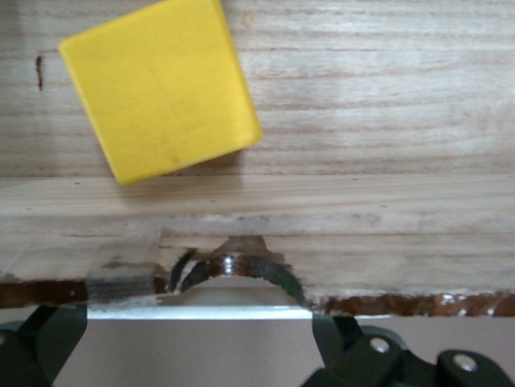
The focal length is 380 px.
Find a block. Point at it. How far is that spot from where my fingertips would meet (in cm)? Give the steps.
Where the fingertips would meet: at (198, 298), depth ≈ 16.4 cm
Block: at (158, 80), depth ≈ 12.0 cm
Ahead = object depth − fingertip depth = 12.0 − 16.4 = -4.4 cm
Right of the fingertips ≈ -1.0 cm
Down from the fingertips ≈ -8.5 cm
Straight-line distance = √(ahead² + right² + down²) = √((-4.4)² + (-1.0)² + (-8.5)²) = 9.6 cm
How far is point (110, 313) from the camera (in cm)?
11.6
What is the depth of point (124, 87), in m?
0.121
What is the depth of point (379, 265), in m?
0.122
